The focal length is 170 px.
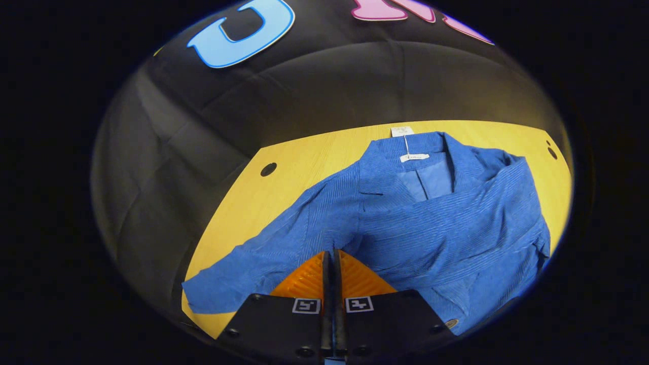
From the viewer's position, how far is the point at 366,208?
0.226 meters

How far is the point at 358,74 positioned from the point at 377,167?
0.259 meters

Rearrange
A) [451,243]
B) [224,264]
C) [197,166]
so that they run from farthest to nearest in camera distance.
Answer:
[197,166] → [224,264] → [451,243]

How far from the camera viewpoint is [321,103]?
0.384m

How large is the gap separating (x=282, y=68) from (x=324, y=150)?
0.283 meters

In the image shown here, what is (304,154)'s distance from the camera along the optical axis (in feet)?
1.411

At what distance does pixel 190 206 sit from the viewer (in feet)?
1.820

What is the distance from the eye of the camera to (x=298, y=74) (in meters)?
0.310

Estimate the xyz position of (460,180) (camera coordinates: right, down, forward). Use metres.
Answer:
(0.204, -0.011, 0.188)

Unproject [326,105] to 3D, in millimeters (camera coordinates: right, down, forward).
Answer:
(-3, -247, 385)

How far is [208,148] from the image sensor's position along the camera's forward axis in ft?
1.405

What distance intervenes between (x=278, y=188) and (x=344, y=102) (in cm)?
29.9

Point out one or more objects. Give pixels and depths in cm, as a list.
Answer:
- sleeve (405, 238): 17.1 cm
- blue jacket (435, 222): 16.5 cm
- table (284, 152): 48.2 cm

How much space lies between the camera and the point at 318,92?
0.351 meters

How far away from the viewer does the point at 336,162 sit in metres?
0.353

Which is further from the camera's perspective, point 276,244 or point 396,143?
point 396,143

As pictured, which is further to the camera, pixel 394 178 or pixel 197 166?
pixel 197 166

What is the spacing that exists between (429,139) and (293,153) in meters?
0.356
